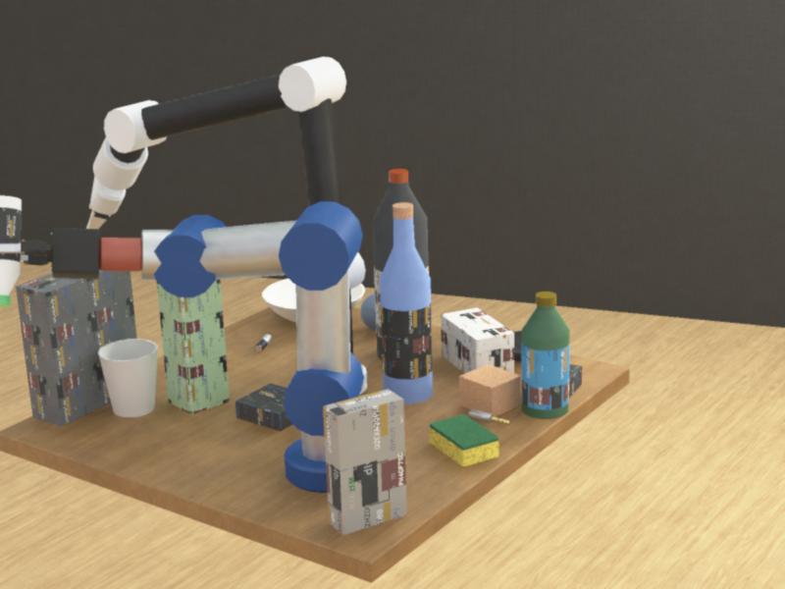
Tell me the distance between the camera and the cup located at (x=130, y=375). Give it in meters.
1.99 m
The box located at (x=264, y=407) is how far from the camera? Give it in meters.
1.97 m
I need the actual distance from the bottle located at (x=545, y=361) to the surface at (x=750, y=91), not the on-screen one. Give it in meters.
2.63 m
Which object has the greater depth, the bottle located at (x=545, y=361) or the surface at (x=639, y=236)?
The surface at (x=639, y=236)
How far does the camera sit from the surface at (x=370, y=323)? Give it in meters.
2.30 m
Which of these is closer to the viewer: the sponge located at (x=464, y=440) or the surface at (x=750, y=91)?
The sponge located at (x=464, y=440)
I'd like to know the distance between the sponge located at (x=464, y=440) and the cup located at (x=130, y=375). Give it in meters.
0.51 m
